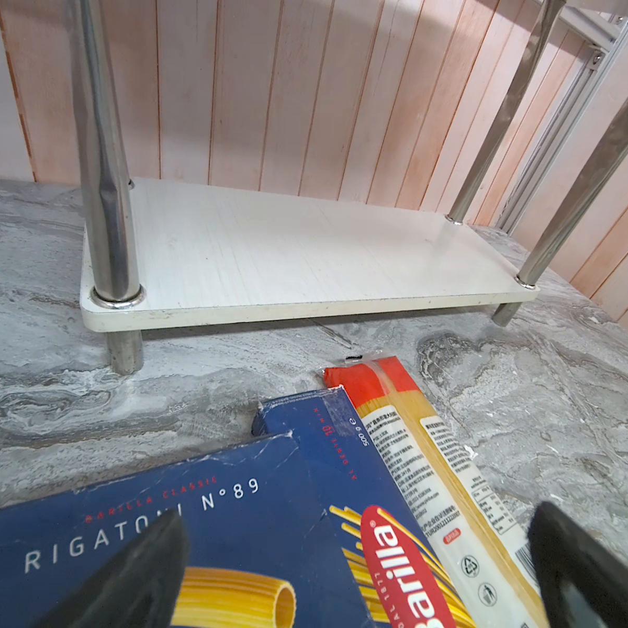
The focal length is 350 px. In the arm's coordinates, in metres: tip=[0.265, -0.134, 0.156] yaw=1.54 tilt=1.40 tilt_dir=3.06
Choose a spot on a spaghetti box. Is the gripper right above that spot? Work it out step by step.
Spaghetti box: pixel (332, 435)
Going straight down, the gripper lands: below the picture
Offset right in the picture ≈ 0.016 m
Offset up in the picture ≈ 0.106 m
Picture right, in the arm's axes = (cos(yaw), sin(yaw)) = (cos(1.54), sin(1.54)) = (0.031, 1.000)
Picture up, in the arm's axes = (-sin(yaw), cos(yaw)) = (-1.000, 0.031)
Move = offset right * picture right + offset up * picture up = 0.016 * (0.031, 1.000) + 0.106 * (-1.000, 0.031) = (-0.106, 0.019) m
Goal = tip + move = (0.265, -0.134) + (-0.106, 0.019) = (0.159, -0.115) m
Length of the move = sqrt((-0.106)^2 + 0.019^2) = 0.108 m
Lined up (within 0.02 m)? 0.108 >= 0.02, so no
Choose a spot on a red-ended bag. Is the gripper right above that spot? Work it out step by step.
Red-ended bag: pixel (413, 429)
Going straight down, the gripper lands: below the picture
Offset right in the picture ≈ 0.083 m
Offset up in the picture ≈ 0.132 m
Picture right, in the arm's axes = (cos(yaw), sin(yaw)) = (cos(1.54), sin(1.54)) = (0.031, 1.000)
Picture up, in the arm's axes = (-sin(yaw), cos(yaw)) = (-1.000, 0.031)
Move = offset right * picture right + offset up * picture up = 0.083 * (0.031, 1.000) + 0.132 * (-1.000, 0.031) = (-0.129, 0.087) m
Goal = tip + move = (0.265, -0.134) + (-0.129, 0.087) = (0.136, -0.047) m
Length of the move = sqrt((-0.129)^2 + 0.087^2) = 0.156 m
Lined up (within 0.02 m)? 0.156 >= 0.02, so no
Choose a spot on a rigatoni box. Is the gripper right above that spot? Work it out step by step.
Rigatoni box: pixel (219, 522)
Going straight down, the gripper lands: below the picture
Offset right in the picture ≈ -0.040 m
Offset up in the picture ≈ 0.033 m
Picture right, in the arm's axes = (cos(yaw), sin(yaw)) = (cos(1.54), sin(1.54)) = (0.031, 1.000)
Picture up, in the arm's axes = (-sin(yaw), cos(yaw)) = (-1.000, 0.031)
Move = offset right * picture right + offset up * picture up = -0.040 * (0.031, 1.000) + 0.033 * (-1.000, 0.031) = (-0.034, -0.039) m
Goal = tip + move = (0.265, -0.134) + (-0.034, -0.039) = (0.231, -0.173) m
Length of the move = sqrt((-0.034)^2 + (-0.039)^2) = 0.052 m
Lined up (within 0.02 m)? 0.052 >= 0.02, so no
